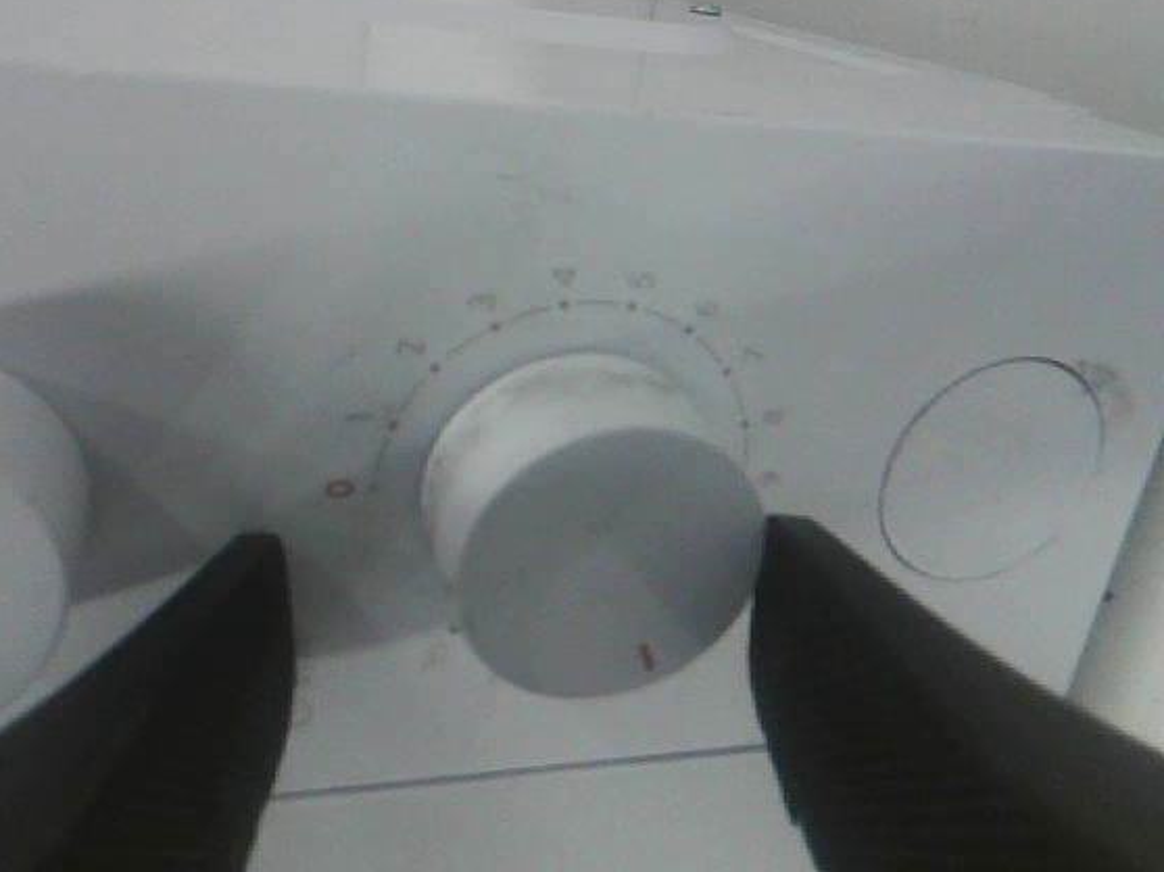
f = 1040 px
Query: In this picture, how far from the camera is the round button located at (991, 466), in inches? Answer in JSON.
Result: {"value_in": 5.7}
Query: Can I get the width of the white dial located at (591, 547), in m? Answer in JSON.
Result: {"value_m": 0.034}
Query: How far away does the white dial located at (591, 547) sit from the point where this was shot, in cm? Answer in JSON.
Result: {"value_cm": 11.4}
